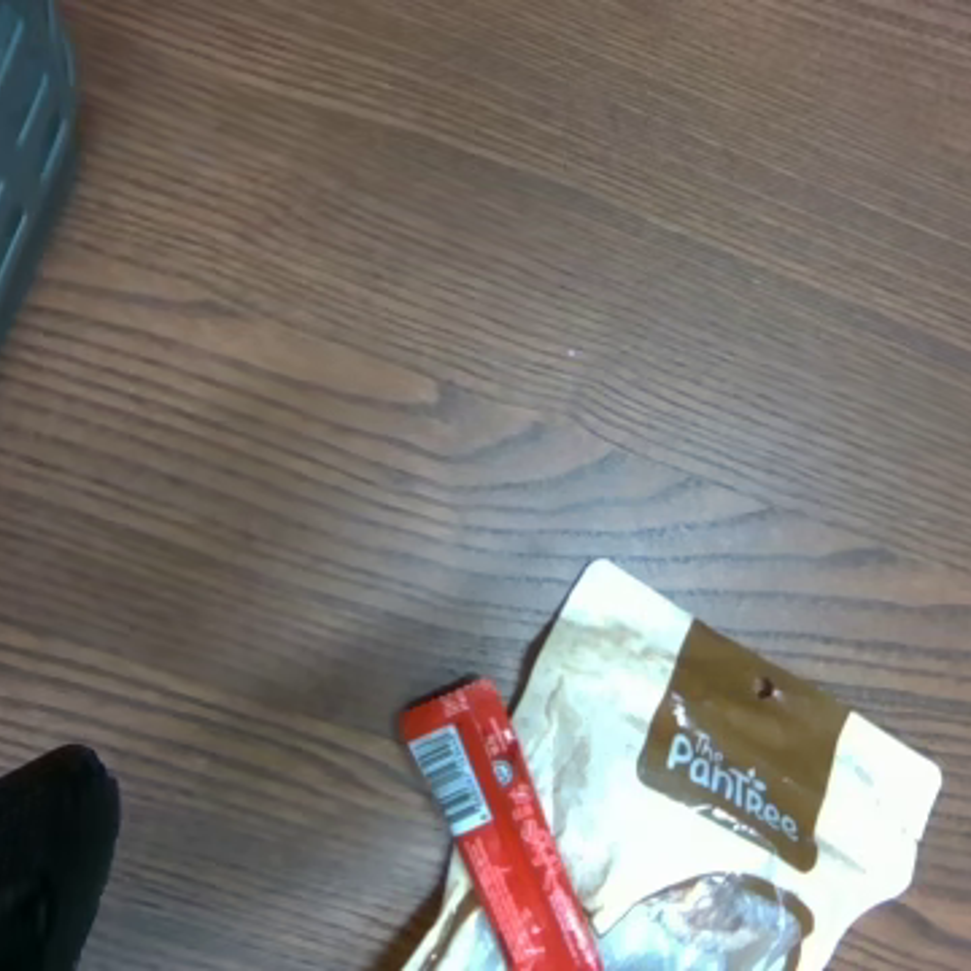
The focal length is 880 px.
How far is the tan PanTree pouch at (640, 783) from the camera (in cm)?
30.4
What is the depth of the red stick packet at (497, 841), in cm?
27.7
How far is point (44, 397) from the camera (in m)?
0.283
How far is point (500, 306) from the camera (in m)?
0.319
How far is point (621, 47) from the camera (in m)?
0.342
